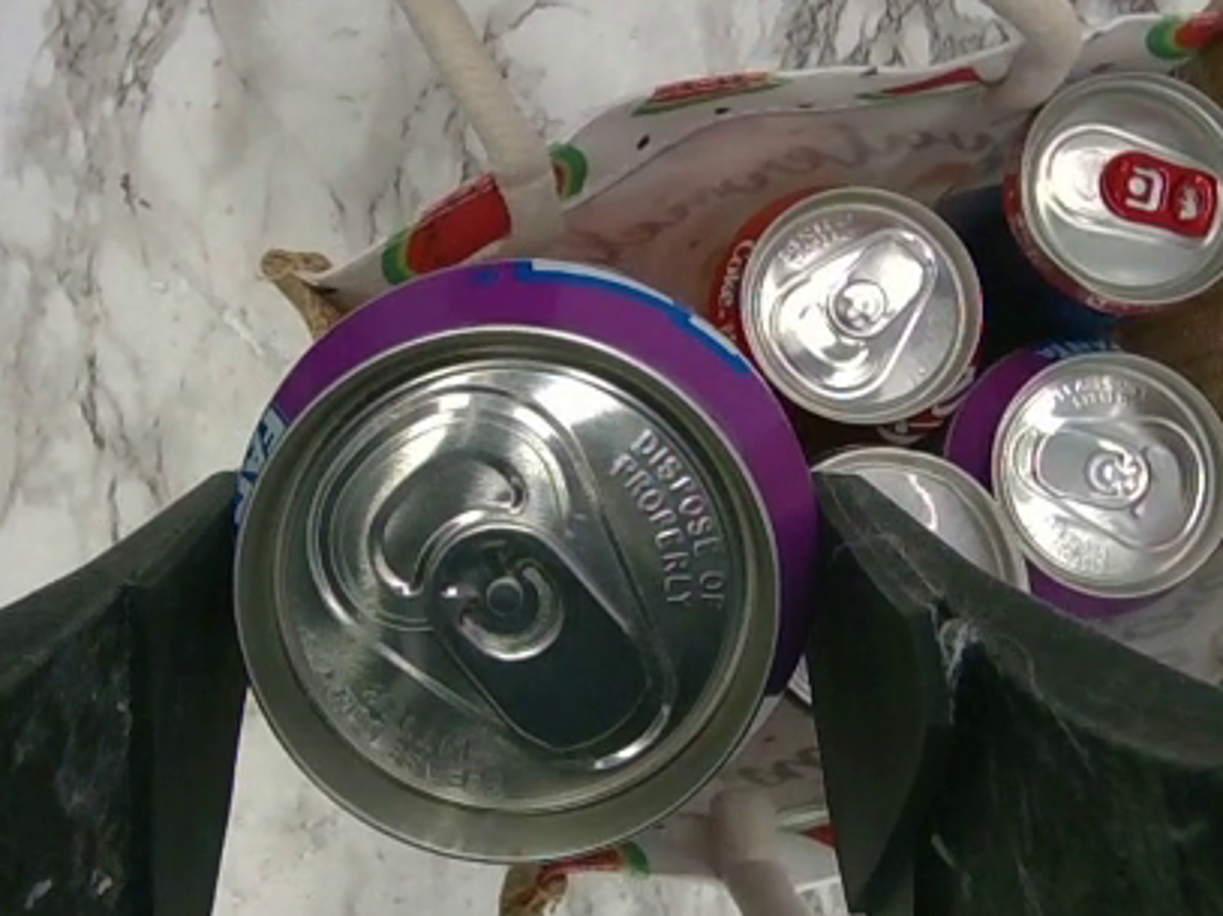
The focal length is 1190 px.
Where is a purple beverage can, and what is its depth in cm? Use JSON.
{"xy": [527, 500], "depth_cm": 11.5}
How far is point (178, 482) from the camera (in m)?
0.373
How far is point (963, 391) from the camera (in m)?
0.269
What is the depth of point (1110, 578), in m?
0.257
